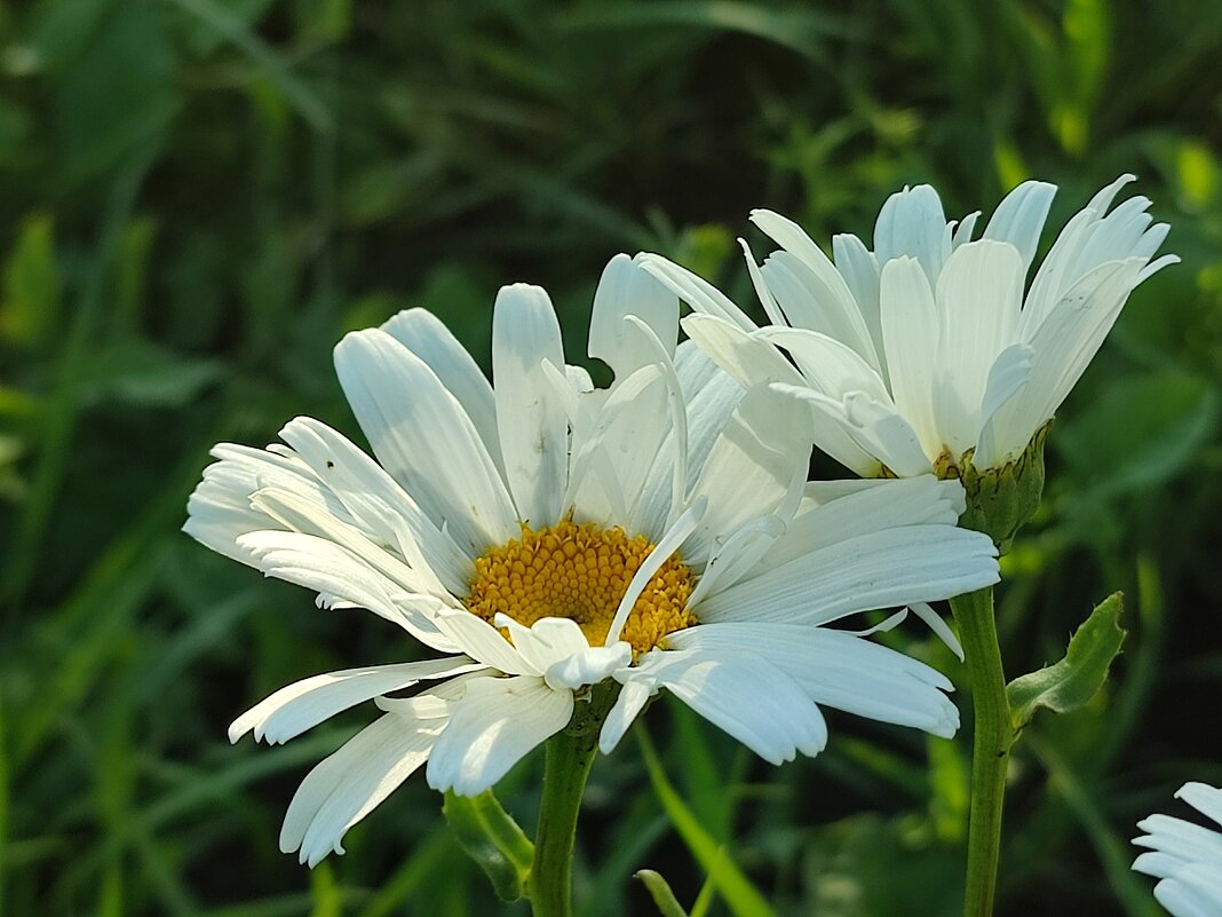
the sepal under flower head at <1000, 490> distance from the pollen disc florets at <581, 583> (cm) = 4.6
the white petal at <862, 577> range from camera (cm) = 22.0
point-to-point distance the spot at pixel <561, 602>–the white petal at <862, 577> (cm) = 3.9
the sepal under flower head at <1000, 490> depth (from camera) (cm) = 23.0
